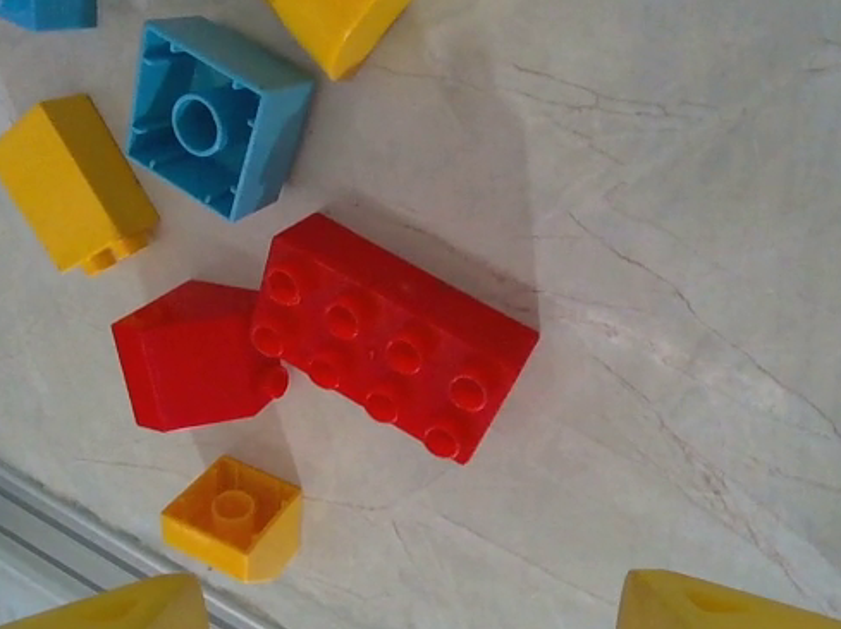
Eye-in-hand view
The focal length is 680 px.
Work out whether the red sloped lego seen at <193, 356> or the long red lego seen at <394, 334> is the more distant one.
The red sloped lego is more distant.

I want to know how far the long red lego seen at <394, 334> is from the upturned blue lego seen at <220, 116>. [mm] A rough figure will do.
About 59 millimetres, straight-line.

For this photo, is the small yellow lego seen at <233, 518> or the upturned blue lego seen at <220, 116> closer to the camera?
Looks like the upturned blue lego.

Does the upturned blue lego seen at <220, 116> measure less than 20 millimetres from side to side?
no

